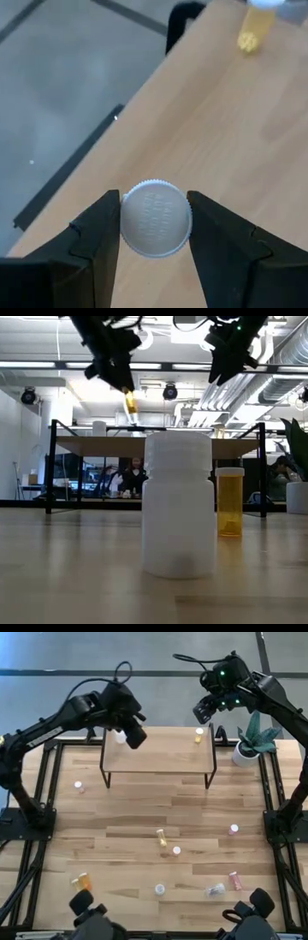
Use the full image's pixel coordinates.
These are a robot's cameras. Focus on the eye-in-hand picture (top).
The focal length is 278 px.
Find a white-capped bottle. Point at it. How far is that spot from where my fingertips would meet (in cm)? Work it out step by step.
Where the fingertips would meet: at (158, 204), depth ~ 11.0 cm
White-capped bottle: at (155, 217), depth ~ 9.8 cm
Forward = object depth - fingertip depth = 9.8 - 11.0 = -1.2 cm
Right of the fingertips ~ -0.2 cm
Down from the fingertips ~ 0.3 cm
Total distance = sqrt(forward**2 + right**2 + down**2) = sqrt((-1.2)**2 + (-0.2)**2 + 0.3**2) = 1.3 cm
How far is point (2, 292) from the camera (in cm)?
3.5
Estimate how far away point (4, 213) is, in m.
1.298
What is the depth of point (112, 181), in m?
0.244
